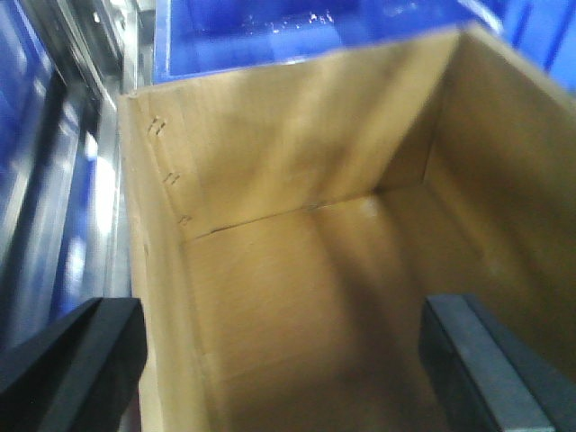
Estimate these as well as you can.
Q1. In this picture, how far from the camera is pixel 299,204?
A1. 49.5 cm

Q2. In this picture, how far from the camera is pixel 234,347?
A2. 39.8 cm

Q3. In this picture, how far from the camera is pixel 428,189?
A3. 52.0 cm

